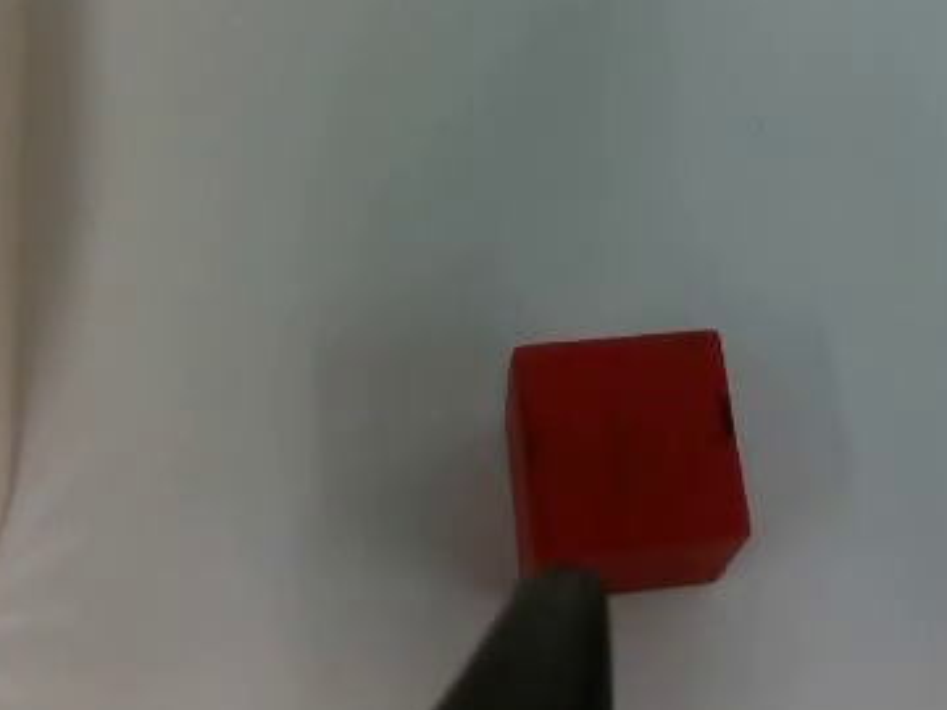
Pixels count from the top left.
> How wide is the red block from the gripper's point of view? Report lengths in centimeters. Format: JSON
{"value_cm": 5.1}
